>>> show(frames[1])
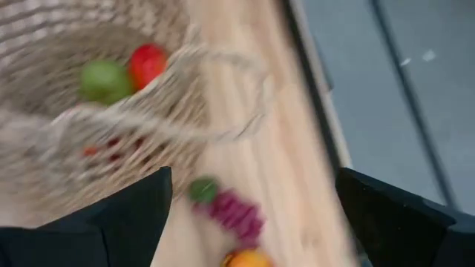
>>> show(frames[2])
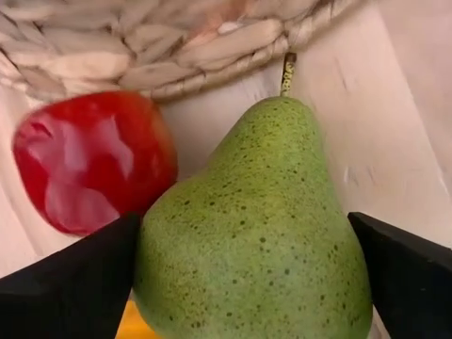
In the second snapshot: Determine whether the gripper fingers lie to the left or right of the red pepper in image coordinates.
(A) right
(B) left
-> A
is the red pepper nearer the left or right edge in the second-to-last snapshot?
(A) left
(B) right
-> A
